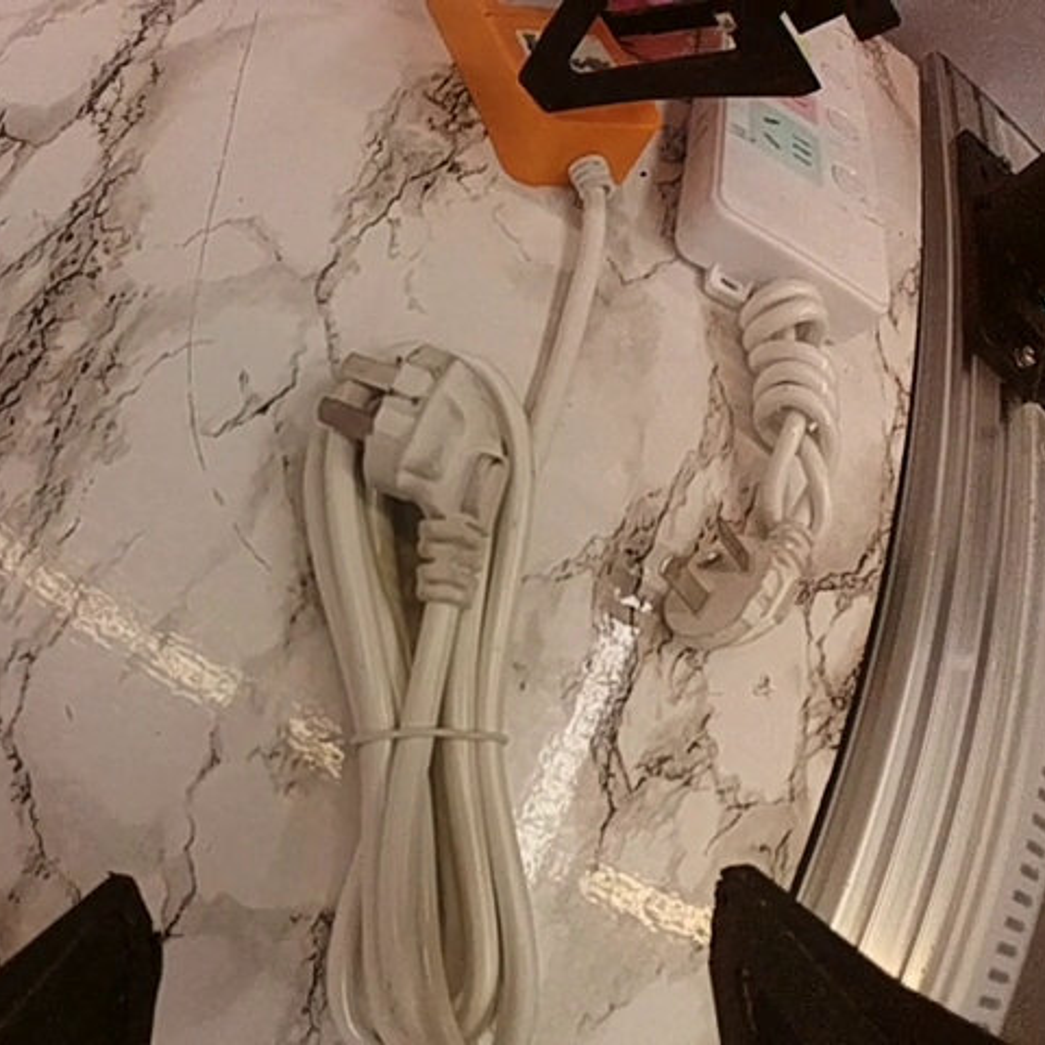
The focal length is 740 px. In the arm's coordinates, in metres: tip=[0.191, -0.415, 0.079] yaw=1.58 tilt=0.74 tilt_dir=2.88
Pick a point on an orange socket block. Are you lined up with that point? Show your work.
Orange socket block: at (486, 33)
Spot straight below the gripper: (374, 867)
Error right in the picture ≈ 0.034 m
Error up in the picture ≈ 0.249 m
Picture right, in the arm's axes = (cos(yaw), sin(yaw)) = (cos(1.58), sin(1.58)) = (-0.009, 1.000)
Picture up, in the arm's axes = (-sin(yaw), cos(yaw)) = (-1.000, -0.009)
Move = error right · picture right + error up · picture up = 0.034 · (-0.009, 1.000) + 0.249 · (-1.000, -0.009) = (-0.249, 0.032) m
New position = tip + move = (0.191, -0.415) + (-0.249, 0.032) = (-0.058, -0.383) m
Length of the move = √((-0.249)² + 0.032²) = 0.251 m
Lined up (within 0.02 m)? 0.251 ≥ 0.02, so no
